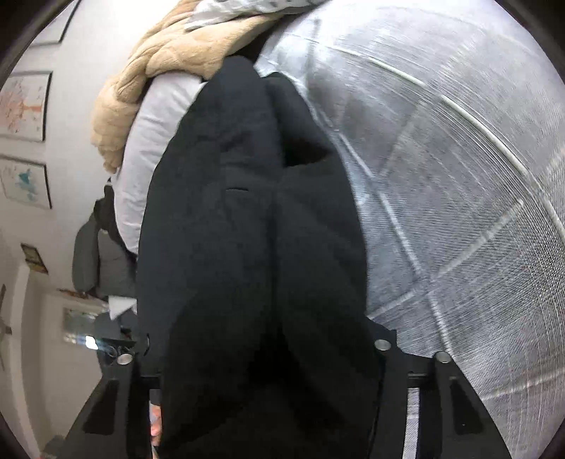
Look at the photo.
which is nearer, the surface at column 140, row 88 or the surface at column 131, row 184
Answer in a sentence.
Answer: The surface at column 140, row 88 sits closer.
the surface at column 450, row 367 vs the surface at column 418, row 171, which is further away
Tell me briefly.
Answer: the surface at column 418, row 171
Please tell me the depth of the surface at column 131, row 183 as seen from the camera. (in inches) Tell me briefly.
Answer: Roughly 20.5 inches from the viewpoint.
